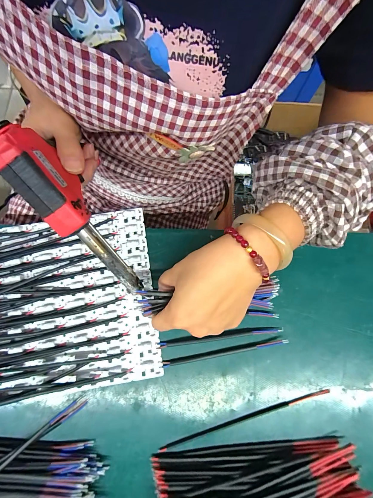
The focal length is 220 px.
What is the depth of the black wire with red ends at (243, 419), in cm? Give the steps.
Opposite edges: (159, 448), (328, 389)
Physical size ≈ 19.2 cm
Apparent size = √((328 − 159)² + (448 − 389)²) = 179 px
Distance = focal length × physical size ÷ apparent size = 220 × 19.2 ÷ 179 = 23.6 cm
